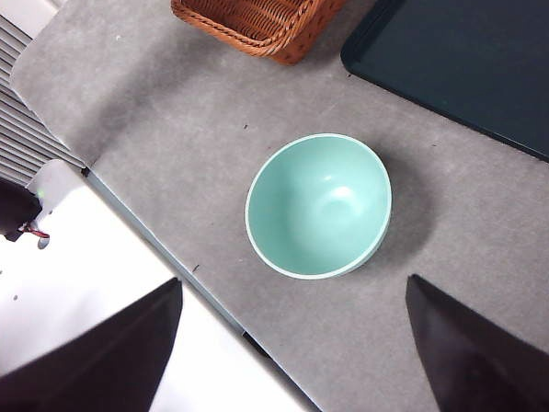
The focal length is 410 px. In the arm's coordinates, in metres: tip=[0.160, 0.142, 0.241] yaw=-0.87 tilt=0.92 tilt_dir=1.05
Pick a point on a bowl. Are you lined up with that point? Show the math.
Bowl: at (318, 205)
Spot straight below the gripper: (416, 359)
Gap right in the image ≈ -0.069 m
Gap up in the image ≈ 0.131 m
Image right, in the arm's axes = (cos(yaw), sin(yaw)) = (cos(-0.87), sin(-0.87)) = (0.645, -0.764)
Image up, in the arm's axes = (-sin(yaw), cos(yaw)) = (0.764, 0.645)
Move = gap right · image right + gap up · image up = -0.069 · (0.645, -0.764) + 0.131 · (0.764, 0.645) = (0.056, 0.137) m
Target = tip + move = (0.160, 0.142) + (0.056, 0.137) = (0.216, 0.279) m
Length of the move = √(0.056² + 0.137²) = 0.148 m
Lined up (within 0.02 m)? 0.148 ≥ 0.02, so no
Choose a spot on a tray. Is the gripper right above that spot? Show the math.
Tray: at (472, 63)
Spot straight below the gripper: (416, 359)
Gap right in the image ≈ 0.080 m
Gap up in the image ≈ 0.242 m
Image right, in the arm's axes = (cos(yaw), sin(yaw)) = (cos(-0.87), sin(-0.87)) = (0.645, -0.764)
Image up, in the arm's axes = (-sin(yaw), cos(yaw)) = (0.764, 0.645)
Move = gap right · image right + gap up · image up = 0.080 · (0.645, -0.764) + 0.242 · (0.764, 0.645) = (0.236, 0.095) m
Target = tip + move = (0.160, 0.142) + (0.236, 0.095) = (0.396, 0.237) m
Length of the move = √(0.236² + 0.095²) = 0.254 m
Lined up (within 0.02 m)? 0.254 ≥ 0.02, so no
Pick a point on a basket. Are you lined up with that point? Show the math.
Basket: at (258, 11)
Spot straight below the gripper: (416, 359)
Gap right in the image ≈ -0.131 m
Gap up in the image ≈ 0.386 m
Image right, in the arm's axes = (cos(yaw), sin(yaw)) = (cos(-0.87), sin(-0.87)) = (0.645, -0.764)
Image up, in the arm's axes = (-sin(yaw), cos(yaw)) = (0.764, 0.645)
Move = gap right · image right + gap up · image up = -0.131 · (0.645, -0.764) + 0.386 · (0.764, 0.645) = (0.210, 0.349) m
Target = tip + move = (0.160, 0.142) + (0.210, 0.349) = (0.370, 0.491) m
Length of the move = √(0.210² + 0.349²) = 0.407 m
Lined up (within 0.02 m)? 0.407 ≥ 0.02, so no
